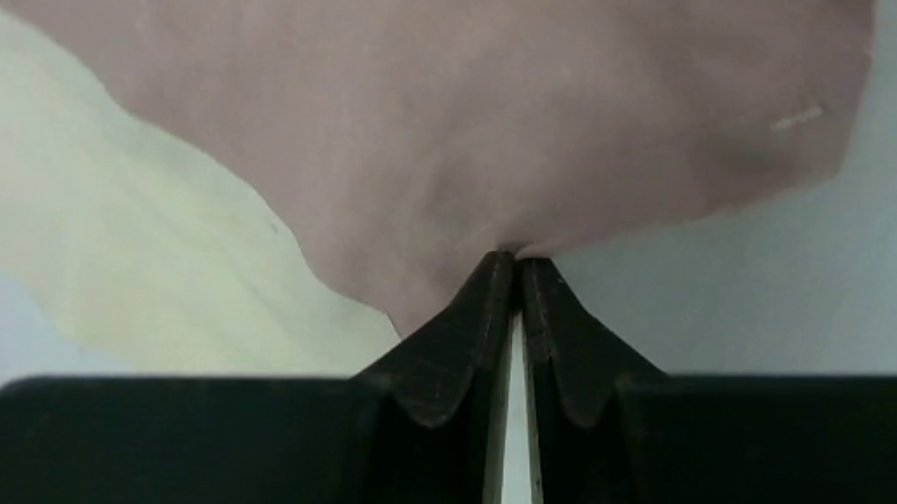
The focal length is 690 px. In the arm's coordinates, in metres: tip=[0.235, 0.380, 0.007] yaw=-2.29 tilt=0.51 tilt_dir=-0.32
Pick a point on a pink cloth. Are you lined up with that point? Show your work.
Pink cloth: at (474, 4)
Spot straight below the gripper: (506, 266)
Offset right in the picture ≈ -0.004 m
Offset up in the picture ≈ 0.058 m
Picture right, in the arm's axes = (cos(yaw), sin(yaw)) = (cos(-2.29), sin(-2.29)) = (-0.659, -0.752)
Picture up, in the arm's axes = (-sin(yaw), cos(yaw)) = (0.752, -0.659)
Move = offset right × picture right + offset up × picture up = -0.004 × (-0.659, -0.752) + 0.058 × (0.752, -0.659) = (0.046, -0.035) m
Goal = tip + move = (0.235, 0.380) + (0.046, -0.035) = (0.281, 0.345) m
Length of the move = √(0.046² + (-0.035)²) = 0.058 m
Lined up (within 0.02 m)? 0.058 ≥ 0.02, so no
